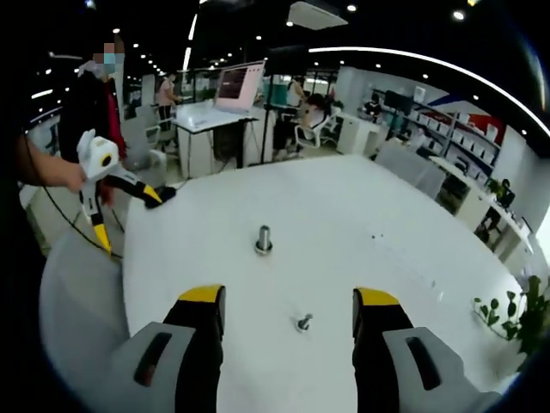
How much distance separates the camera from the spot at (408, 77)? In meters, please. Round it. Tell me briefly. The depth is 2.7 m.
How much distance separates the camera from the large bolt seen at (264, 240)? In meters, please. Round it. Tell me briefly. The depth is 0.3 m.
